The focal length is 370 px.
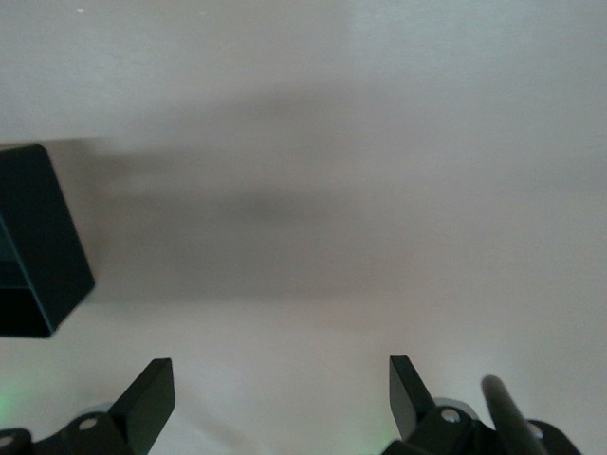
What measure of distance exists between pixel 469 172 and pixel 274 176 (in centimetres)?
22.5

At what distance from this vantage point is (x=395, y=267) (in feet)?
1.564

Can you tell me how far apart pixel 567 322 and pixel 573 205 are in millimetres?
167

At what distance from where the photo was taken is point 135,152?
46.2cm

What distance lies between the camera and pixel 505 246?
0.443 m

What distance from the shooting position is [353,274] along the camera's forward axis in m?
0.490

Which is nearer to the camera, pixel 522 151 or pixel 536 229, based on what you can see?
pixel 522 151

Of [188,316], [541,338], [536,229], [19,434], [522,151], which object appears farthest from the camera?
[188,316]

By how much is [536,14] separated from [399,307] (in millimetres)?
359

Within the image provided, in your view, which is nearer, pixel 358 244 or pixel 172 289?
pixel 358 244

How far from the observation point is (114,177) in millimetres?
482

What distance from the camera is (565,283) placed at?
1.481ft

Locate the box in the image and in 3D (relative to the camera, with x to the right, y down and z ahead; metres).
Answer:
[33, 247], at (-0.326, 0.023, 0.436)

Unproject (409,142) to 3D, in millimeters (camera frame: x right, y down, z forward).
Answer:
(115, -96, 409)

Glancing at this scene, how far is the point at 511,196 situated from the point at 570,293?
6.20 inches

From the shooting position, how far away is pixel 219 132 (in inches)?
17.13

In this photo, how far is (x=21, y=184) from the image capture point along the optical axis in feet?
1.391

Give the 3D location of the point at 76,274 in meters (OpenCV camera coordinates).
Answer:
(-0.324, 0.064, 0.514)
